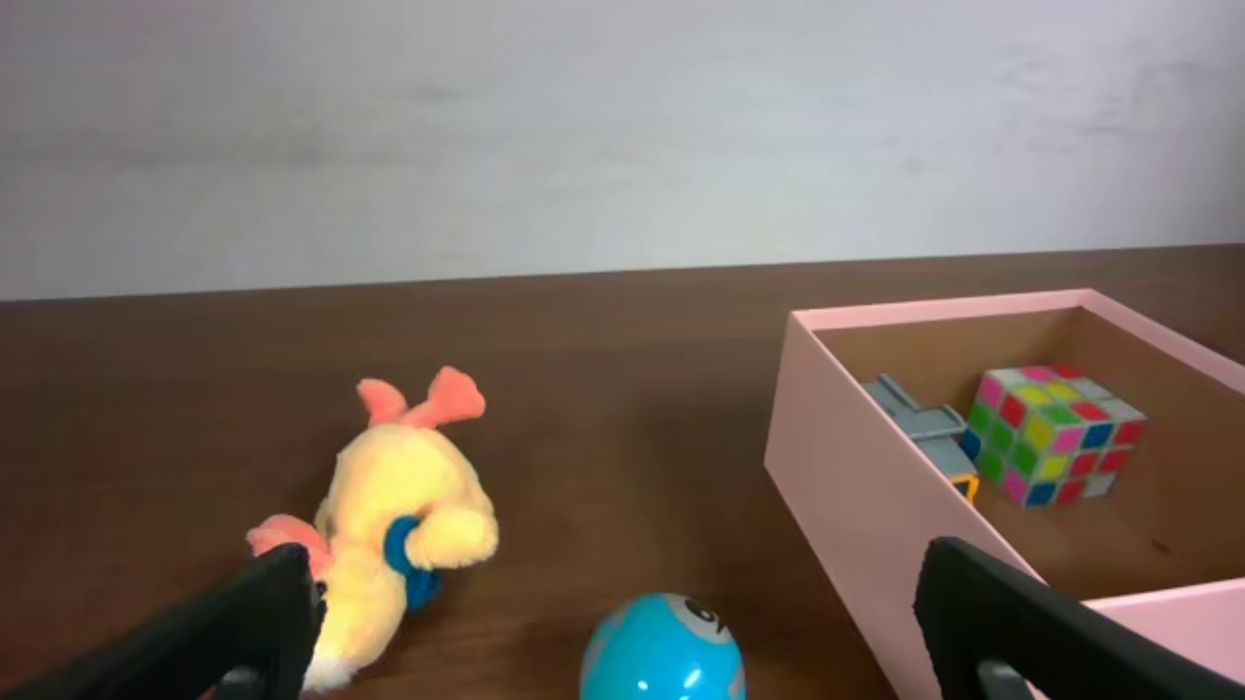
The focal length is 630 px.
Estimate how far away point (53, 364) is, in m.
0.469
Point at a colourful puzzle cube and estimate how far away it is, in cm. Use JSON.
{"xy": [1053, 434], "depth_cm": 32.8}
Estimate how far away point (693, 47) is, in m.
0.548
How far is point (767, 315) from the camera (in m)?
0.552
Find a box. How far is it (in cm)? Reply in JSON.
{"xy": [1138, 551], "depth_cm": 32.6}
